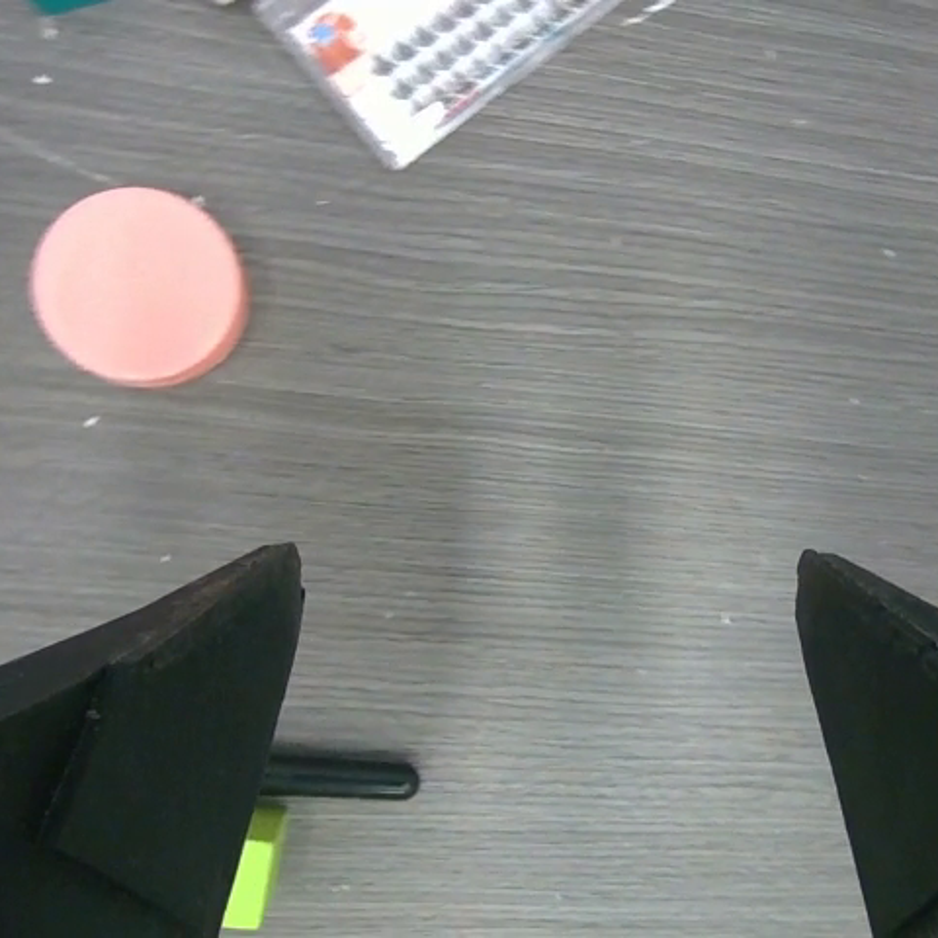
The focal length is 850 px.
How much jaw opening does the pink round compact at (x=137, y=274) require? 57 mm.
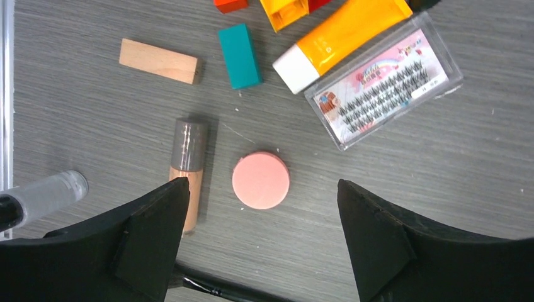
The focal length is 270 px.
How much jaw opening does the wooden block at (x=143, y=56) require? 23 mm.
